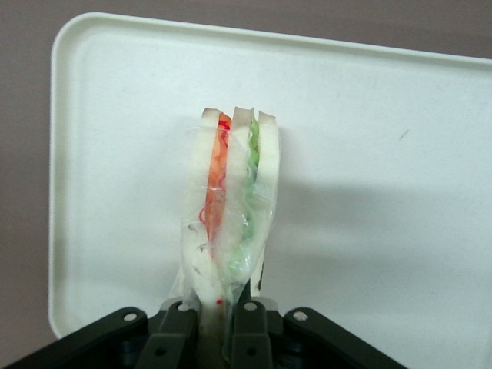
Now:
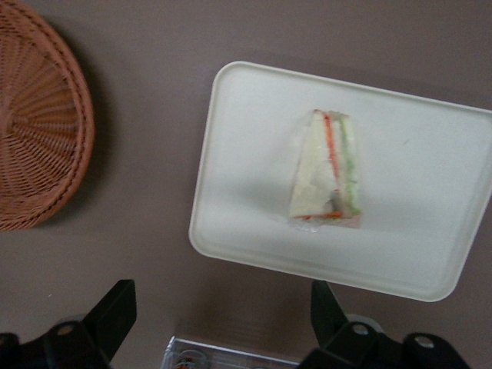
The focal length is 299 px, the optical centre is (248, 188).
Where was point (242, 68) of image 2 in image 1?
[99, 27]
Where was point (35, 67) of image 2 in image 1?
out of view
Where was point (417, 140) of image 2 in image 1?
[422, 131]
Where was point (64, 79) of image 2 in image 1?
out of view
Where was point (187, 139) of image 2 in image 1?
[23, 161]
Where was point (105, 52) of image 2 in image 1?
out of view
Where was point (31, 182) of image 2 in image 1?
out of view
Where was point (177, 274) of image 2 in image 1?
out of view
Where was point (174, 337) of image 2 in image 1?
out of view
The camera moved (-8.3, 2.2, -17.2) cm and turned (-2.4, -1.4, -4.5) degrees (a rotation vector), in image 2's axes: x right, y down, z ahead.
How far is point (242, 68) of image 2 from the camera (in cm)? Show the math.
Match in image 1: (99, 27)
Lens distortion: small
With the camera's turn undone = (99, 27) rotated by (2.4, 1.4, 4.5) degrees = (118, 1)
Shift in x = 118 - 242 = -124 px
Pixels from centre = 118 - 248 = -130 px
Depth = (focal length · move right - pixels from centre · move ahead) / shift = (299 · (-8.3) - (-130) · (-17.2)) / (-124) = (-2481.7 - 2236) / (-124) = -4717.7 / (-124) = 38.0 cm
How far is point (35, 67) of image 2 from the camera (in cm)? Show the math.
Match in image 1: out of view, so can't triangulate
Depth ≈ 38.5 cm
